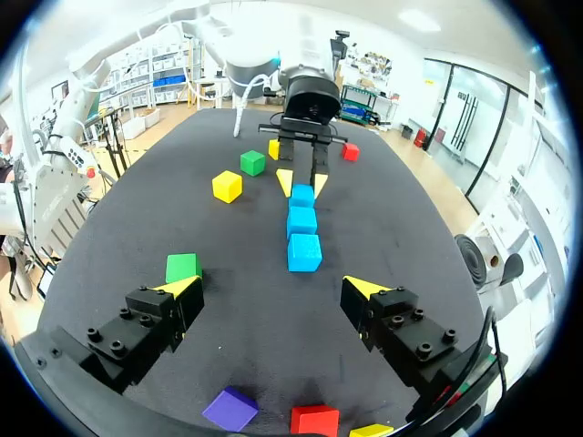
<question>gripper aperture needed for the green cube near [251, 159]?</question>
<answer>4.1 centimetres.</answer>
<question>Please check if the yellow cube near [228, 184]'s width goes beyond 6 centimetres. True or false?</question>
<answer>False.</answer>
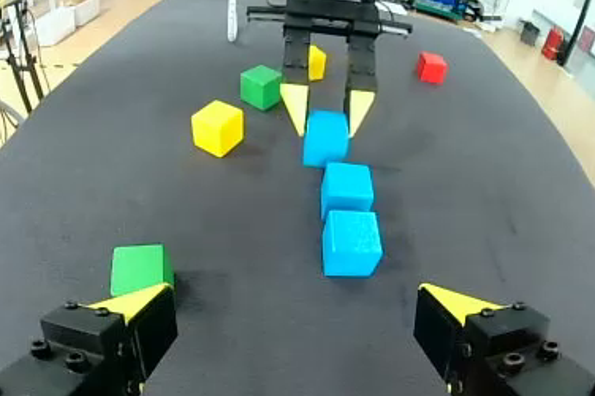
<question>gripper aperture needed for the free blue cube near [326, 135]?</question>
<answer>3.1 centimetres.</answer>
